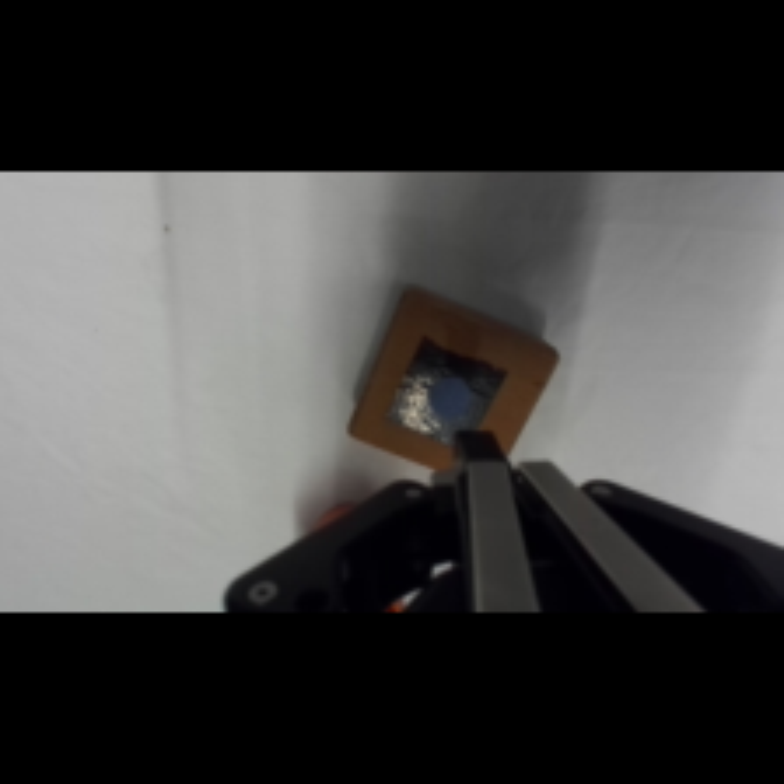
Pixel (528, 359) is 0.035 meters above the work surface.
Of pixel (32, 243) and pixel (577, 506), pixel (32, 243) is lower.
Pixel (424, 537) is 0.166 meters above the work surface.
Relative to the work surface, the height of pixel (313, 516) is 0.000 meters.
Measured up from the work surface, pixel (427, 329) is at 0.035 meters.
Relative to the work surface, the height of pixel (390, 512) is 0.171 meters.
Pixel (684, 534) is 0.180 meters above the work surface.
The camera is 0.262 meters above the work surface.
